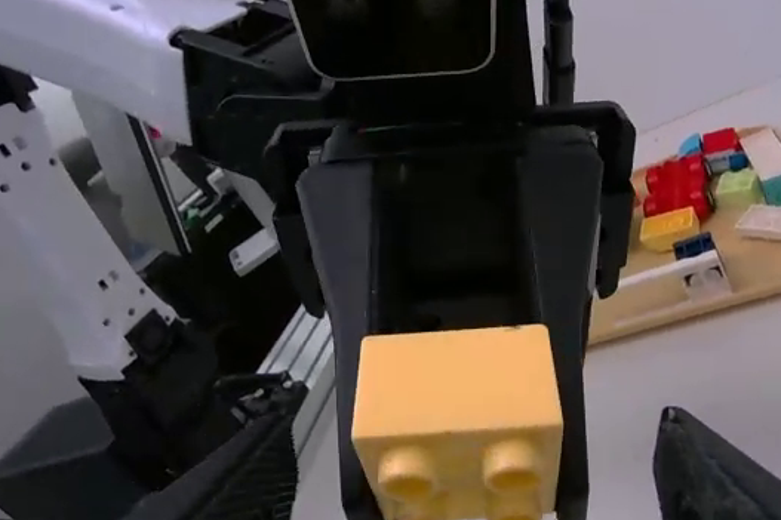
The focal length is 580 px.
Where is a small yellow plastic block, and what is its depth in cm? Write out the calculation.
Pixel: (458, 411)
Endpoints: (353, 440), (561, 426)
Apparent span = sqrt((561 - 353)^2 + (440 - 426)^2) = 208 px
Real span ≈ 3.0 cm
Depth = focal length * real span / apparent span = 580 * 3.0 / 208 = 8.4 cm
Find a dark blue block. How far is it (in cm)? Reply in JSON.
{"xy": [689, 248], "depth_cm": 46.5}
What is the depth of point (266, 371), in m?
0.68
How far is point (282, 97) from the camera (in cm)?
22.5
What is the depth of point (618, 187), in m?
0.17
